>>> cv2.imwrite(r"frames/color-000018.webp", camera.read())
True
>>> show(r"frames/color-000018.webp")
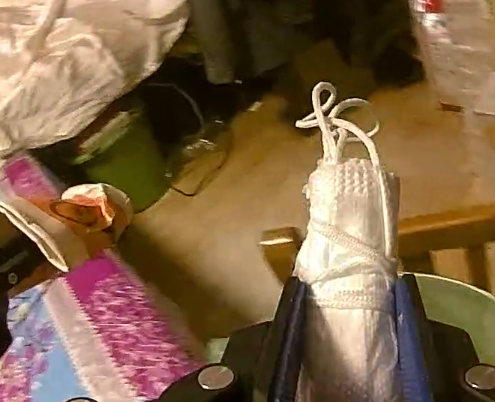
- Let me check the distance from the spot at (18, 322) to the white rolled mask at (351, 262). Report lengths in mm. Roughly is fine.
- about 562 millimetres
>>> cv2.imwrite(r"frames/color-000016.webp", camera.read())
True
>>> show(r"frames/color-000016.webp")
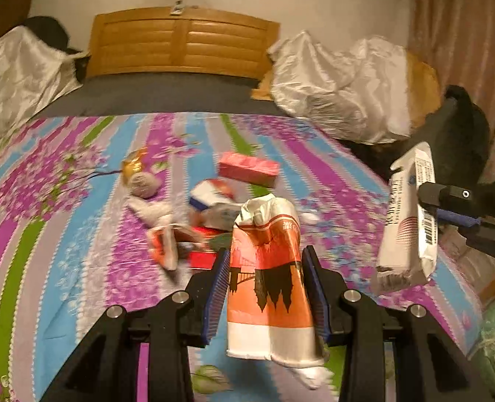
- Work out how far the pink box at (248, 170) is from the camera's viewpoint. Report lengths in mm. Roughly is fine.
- about 485 millimetres
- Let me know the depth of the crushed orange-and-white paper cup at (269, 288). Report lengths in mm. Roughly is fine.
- about 102 millimetres
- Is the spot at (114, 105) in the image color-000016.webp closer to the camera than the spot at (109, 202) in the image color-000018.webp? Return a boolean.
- false
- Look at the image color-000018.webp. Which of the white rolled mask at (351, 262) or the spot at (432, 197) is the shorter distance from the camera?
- the white rolled mask at (351, 262)
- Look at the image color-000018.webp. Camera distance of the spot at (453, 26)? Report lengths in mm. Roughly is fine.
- about 804 millimetres
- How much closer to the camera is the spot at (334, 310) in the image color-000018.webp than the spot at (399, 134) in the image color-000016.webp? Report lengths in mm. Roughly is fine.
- 1047 millimetres
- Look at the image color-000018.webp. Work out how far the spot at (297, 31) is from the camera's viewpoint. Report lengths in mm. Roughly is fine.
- about 1182 millimetres
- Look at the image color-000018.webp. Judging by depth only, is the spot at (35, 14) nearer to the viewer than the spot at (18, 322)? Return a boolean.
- false
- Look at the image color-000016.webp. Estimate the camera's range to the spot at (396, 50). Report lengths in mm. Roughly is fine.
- about 1191 millimetres
